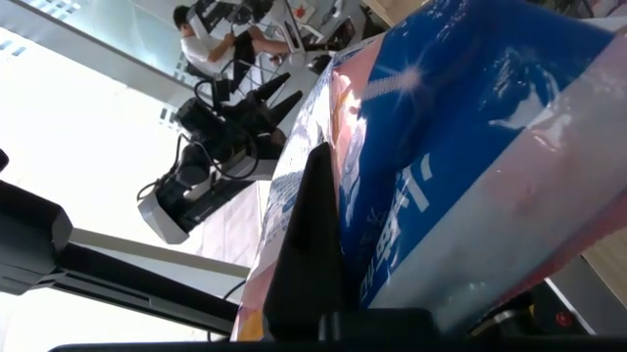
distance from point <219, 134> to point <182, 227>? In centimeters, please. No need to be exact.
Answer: It comes to 25 centimeters.
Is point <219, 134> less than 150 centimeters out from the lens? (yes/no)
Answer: yes
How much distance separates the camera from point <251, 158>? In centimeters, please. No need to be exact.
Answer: 63 centimeters, roughly.
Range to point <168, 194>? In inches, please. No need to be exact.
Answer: 27 inches or so.
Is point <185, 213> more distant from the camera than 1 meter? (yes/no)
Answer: no
